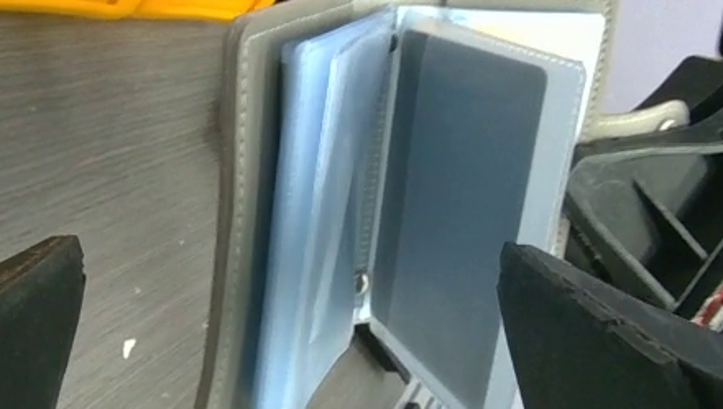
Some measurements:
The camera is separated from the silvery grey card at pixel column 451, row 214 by 6.8 in.
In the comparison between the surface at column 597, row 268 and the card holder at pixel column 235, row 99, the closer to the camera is the card holder at pixel column 235, row 99.
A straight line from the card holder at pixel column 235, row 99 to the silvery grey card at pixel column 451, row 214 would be 2.5 in long.
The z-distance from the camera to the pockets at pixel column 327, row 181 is 6.1 in.
